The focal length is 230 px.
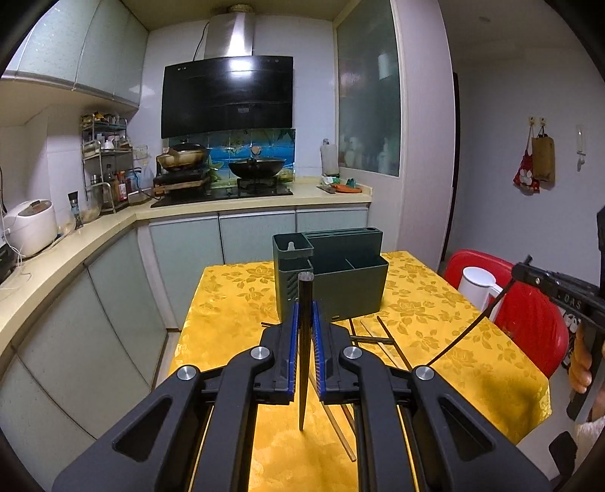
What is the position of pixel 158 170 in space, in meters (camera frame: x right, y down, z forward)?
(-0.947, -0.531, 1.263)

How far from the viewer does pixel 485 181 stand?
1.55 metres

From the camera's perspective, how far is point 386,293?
0.52 meters

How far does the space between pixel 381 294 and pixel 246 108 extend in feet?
4.31

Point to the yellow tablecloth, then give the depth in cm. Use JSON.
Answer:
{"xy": [235, 302], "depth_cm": 49.4}

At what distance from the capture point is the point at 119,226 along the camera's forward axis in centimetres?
75.0

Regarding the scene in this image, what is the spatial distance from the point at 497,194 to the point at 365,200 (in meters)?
1.44

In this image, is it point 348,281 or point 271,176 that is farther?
point 271,176

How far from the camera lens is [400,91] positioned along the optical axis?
2.384 ft

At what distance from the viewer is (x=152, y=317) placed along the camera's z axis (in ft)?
3.39

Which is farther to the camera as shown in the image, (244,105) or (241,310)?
(244,105)

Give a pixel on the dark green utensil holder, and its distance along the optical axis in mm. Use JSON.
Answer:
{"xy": [333, 280], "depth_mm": 398}

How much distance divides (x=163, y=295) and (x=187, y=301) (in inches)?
5.75

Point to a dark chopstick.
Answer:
[303,340]

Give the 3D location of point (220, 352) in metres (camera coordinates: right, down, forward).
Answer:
(-0.139, 0.173, 0.357)

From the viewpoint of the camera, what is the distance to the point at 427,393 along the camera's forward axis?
0.166ft

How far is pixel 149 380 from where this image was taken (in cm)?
81.9

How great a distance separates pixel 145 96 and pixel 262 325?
170.7cm

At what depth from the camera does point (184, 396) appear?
1.94 inches

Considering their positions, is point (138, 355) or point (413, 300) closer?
point (413, 300)
